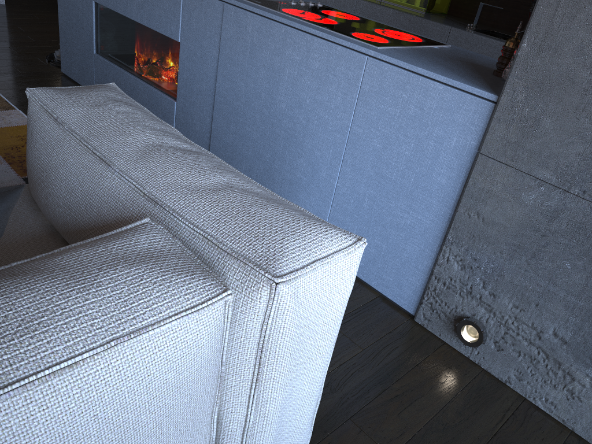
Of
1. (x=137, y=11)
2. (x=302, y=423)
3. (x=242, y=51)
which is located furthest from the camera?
(x=137, y=11)

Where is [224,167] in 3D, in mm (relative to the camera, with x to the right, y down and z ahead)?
(-167, -136, 1201)

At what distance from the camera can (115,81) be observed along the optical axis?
300 centimetres

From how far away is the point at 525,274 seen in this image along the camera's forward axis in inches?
60.1

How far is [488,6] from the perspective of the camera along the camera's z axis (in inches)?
170

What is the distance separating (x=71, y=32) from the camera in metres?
3.24

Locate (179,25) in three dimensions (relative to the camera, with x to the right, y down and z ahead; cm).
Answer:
(-55, -95, 244)

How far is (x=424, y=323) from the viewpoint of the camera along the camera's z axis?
1.84 meters

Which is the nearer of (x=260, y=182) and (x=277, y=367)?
(x=277, y=367)

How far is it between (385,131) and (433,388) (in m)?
0.86

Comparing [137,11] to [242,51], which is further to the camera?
[137,11]

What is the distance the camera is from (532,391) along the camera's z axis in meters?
1.61

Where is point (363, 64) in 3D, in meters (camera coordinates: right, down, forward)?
(0.23, -0.55, 1.76)

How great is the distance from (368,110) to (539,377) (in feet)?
3.37

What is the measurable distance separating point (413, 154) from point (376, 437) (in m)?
0.89

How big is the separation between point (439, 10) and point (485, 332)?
3649 millimetres

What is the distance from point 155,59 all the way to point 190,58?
347 mm

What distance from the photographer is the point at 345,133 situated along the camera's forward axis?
1.89 meters

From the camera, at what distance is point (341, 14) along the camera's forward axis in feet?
7.59

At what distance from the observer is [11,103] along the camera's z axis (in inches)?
114

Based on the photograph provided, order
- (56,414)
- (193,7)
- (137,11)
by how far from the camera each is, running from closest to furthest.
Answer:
(56,414), (193,7), (137,11)

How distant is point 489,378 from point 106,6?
2.70 m

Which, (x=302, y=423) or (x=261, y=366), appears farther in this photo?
(x=302, y=423)
